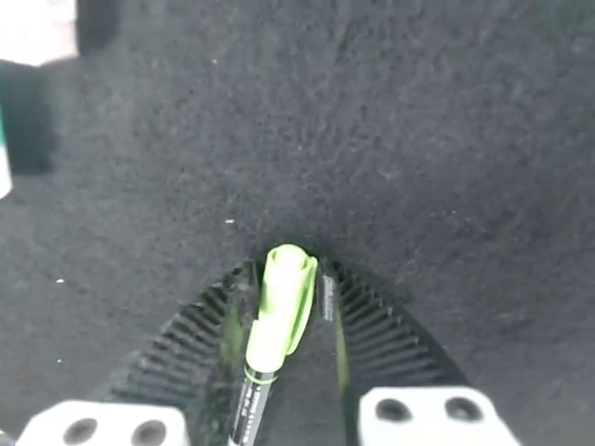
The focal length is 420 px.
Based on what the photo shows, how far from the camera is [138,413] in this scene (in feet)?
0.245

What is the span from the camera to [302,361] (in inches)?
5.94

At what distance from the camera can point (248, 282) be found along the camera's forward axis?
11.4 centimetres

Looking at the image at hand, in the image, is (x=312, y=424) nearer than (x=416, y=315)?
No

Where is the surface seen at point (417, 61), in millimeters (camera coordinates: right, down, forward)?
(28, -35, 93)

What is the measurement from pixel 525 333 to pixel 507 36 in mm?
86

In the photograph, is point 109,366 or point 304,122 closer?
point 304,122

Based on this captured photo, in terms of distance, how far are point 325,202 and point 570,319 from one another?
0.081 metres

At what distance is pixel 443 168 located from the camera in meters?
0.105

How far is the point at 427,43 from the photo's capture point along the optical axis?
9.1 cm

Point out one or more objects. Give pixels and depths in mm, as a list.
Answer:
- green-capped marker [281, 311]: 120 mm

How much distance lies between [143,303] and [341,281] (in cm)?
6.7

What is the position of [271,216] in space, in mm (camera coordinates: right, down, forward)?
(-6, -1, 116)

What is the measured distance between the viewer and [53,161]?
0.375 ft

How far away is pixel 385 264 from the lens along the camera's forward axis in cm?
12.1

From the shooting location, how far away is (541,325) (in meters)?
0.126

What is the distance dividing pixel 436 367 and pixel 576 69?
71 mm

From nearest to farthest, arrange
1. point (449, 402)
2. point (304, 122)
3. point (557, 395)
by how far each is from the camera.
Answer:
1. point (449, 402)
2. point (304, 122)
3. point (557, 395)
